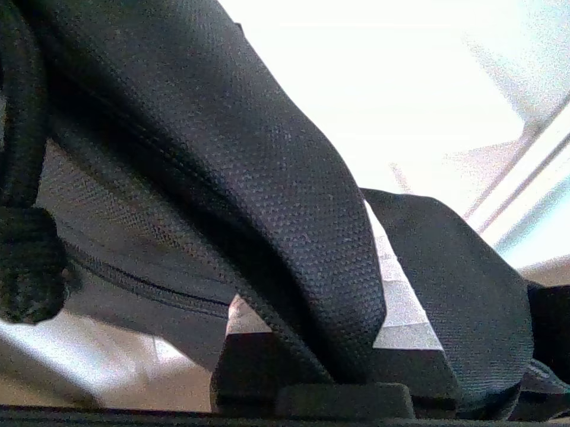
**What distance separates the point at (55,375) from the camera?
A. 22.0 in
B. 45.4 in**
A

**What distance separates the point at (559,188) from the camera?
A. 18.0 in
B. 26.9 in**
B

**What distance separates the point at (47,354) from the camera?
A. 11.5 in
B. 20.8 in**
B

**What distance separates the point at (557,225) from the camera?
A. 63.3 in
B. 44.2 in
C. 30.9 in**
C

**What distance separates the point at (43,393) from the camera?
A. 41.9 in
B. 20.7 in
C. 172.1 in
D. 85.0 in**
B

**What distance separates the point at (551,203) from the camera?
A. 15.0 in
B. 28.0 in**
B

